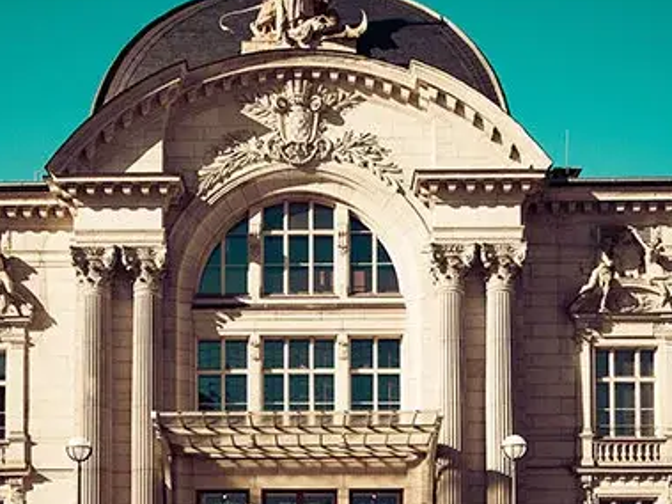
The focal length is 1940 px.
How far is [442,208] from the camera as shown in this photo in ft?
148

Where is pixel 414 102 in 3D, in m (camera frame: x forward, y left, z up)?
(46.00, -1.84, 3.54)

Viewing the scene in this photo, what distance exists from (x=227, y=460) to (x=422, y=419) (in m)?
5.17

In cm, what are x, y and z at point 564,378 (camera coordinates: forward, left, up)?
(4569, -537, -298)

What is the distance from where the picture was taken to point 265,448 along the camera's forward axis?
1737 inches

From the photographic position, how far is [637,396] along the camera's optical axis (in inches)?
1807

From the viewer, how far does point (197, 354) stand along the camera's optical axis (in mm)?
45782

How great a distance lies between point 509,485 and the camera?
4402 centimetres

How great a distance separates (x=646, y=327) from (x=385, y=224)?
21.7 feet

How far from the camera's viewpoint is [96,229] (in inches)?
1780

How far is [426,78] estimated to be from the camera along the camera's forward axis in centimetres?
4526

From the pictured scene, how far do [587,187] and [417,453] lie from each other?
7.61 meters

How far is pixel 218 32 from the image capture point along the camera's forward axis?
4973 centimetres

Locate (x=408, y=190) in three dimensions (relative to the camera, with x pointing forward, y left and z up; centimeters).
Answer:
(4561, -170, 143)

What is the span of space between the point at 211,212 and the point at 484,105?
686 centimetres

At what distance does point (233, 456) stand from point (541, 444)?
722 cm

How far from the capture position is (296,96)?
45917mm

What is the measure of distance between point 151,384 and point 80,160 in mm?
5500
